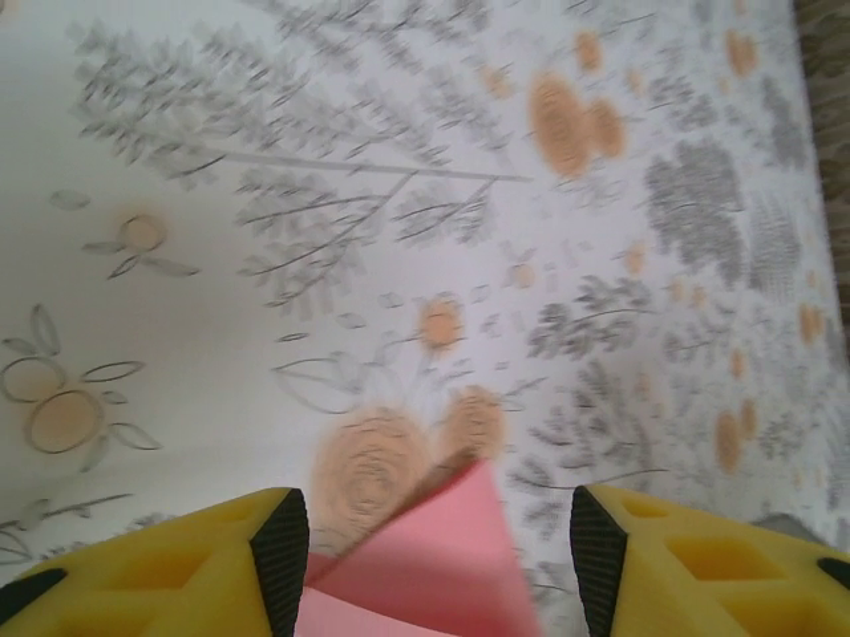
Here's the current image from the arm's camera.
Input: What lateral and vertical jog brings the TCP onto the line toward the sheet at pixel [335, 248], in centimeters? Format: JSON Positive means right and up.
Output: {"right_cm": -2.9, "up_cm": 2.5}
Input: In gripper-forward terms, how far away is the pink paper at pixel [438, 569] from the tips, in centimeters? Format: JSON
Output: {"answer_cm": 3.9}
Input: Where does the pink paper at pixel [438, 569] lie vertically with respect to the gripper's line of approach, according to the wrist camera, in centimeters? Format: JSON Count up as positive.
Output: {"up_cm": -6.6}
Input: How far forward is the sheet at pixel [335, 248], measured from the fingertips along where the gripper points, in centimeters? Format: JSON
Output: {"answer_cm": 7.3}
